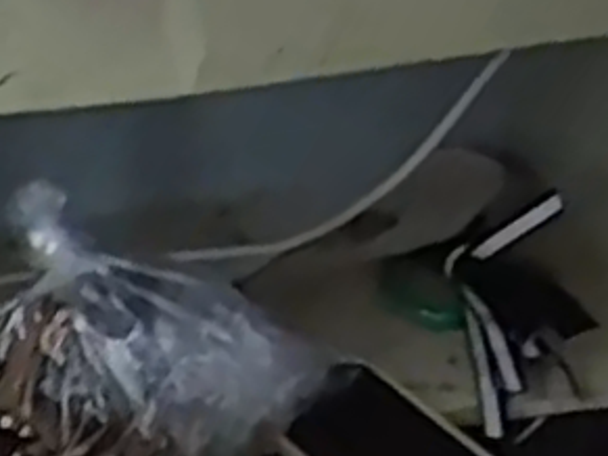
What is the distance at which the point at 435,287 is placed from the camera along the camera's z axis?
0.802m

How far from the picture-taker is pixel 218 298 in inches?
25.95

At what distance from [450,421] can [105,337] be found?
186 millimetres

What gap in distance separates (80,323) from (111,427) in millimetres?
55

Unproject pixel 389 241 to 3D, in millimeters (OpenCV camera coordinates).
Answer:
(57, 9, 925)

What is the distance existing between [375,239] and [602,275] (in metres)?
0.151

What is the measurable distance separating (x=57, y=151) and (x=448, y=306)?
9.90 inches

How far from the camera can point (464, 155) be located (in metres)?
0.943

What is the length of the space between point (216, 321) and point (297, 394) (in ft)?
0.181

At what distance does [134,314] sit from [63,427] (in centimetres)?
6.3

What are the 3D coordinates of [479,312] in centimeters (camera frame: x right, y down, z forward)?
(9.8, 4.8, 77.0)

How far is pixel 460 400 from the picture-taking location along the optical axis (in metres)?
0.720

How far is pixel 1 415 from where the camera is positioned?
0.640 m

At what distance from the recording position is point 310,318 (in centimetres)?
80.2

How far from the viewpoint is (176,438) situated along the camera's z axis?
2.081 feet

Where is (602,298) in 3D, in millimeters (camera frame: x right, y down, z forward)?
(188, 44, 875)

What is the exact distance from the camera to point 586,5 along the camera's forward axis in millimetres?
716

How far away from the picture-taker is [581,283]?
2.842 feet
